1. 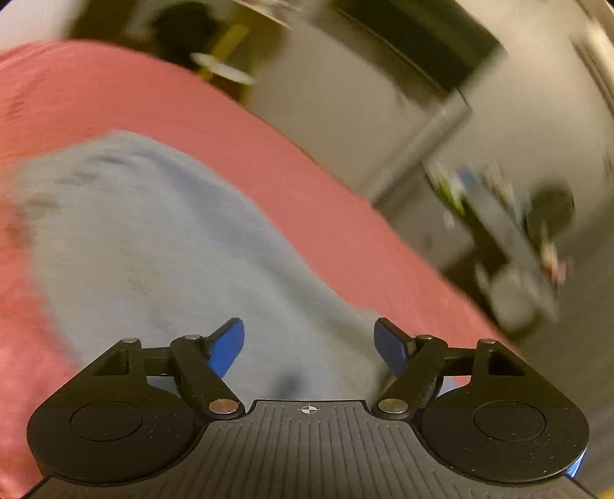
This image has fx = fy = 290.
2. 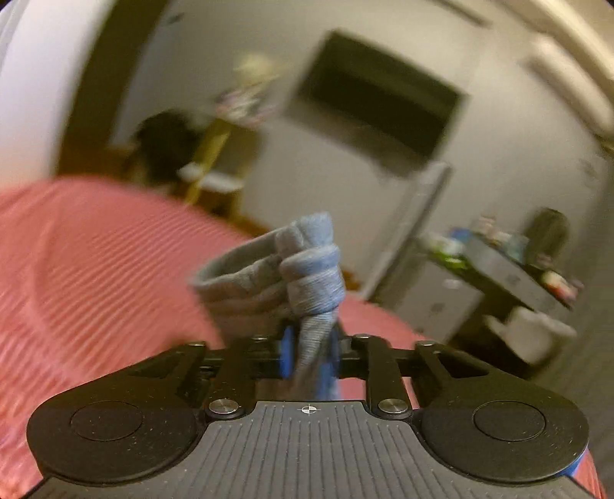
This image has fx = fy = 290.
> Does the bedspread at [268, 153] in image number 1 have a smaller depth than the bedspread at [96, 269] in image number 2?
no
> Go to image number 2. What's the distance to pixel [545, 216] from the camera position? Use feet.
4.9 feet
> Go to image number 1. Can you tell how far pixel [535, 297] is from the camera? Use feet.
3.8 feet
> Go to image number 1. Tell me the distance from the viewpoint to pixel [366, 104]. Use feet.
5.4 feet
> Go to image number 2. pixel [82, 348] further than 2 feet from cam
no
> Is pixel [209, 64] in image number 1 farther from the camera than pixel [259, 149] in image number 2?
no
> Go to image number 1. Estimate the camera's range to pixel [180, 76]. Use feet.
1.5 feet
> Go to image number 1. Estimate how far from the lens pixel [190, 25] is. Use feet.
4.1 feet
